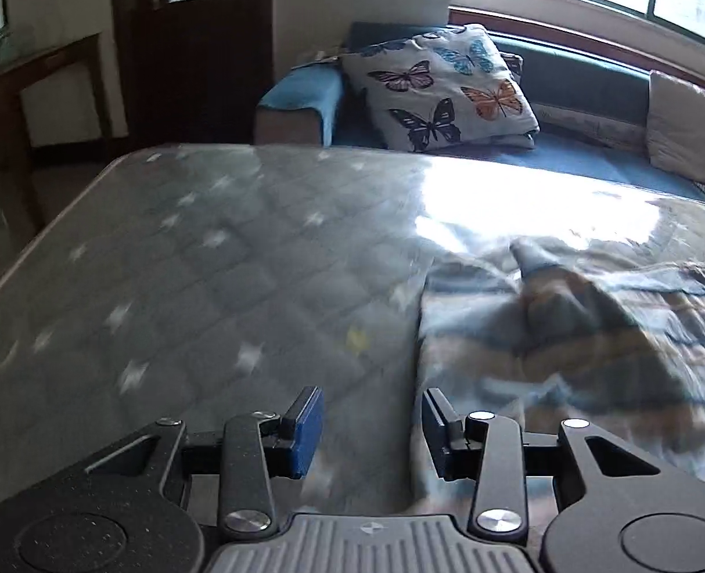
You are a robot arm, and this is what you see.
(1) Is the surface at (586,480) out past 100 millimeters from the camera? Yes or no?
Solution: no
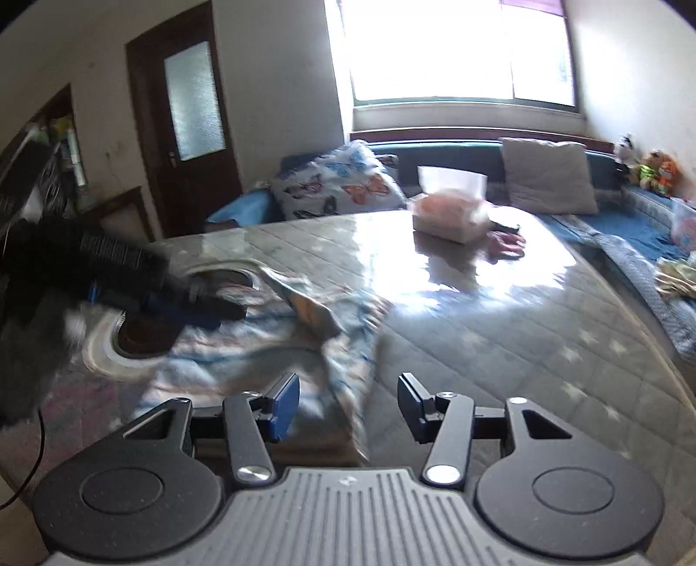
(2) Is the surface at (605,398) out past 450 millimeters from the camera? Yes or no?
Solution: no
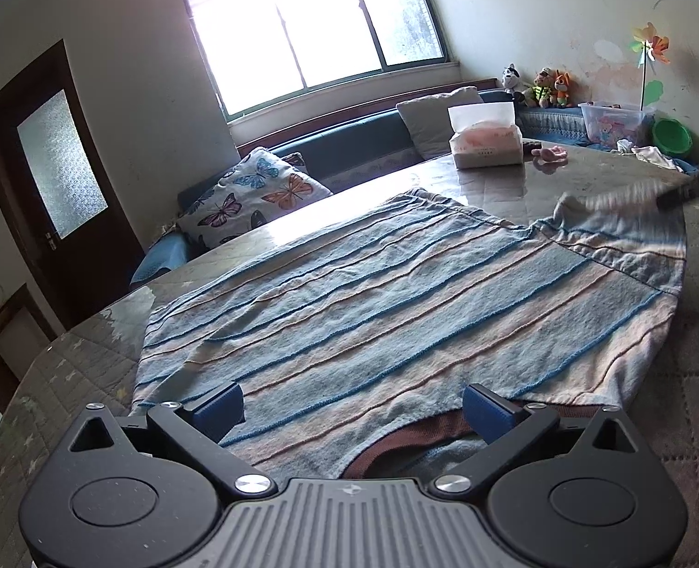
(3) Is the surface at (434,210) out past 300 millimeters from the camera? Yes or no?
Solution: yes
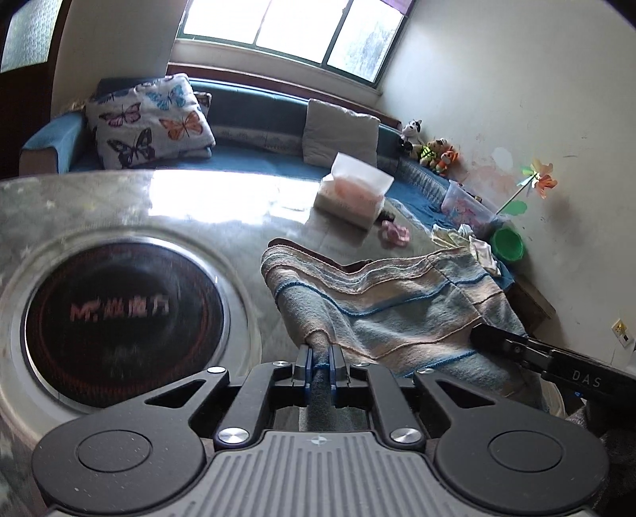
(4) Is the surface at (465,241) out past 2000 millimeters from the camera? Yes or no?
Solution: no
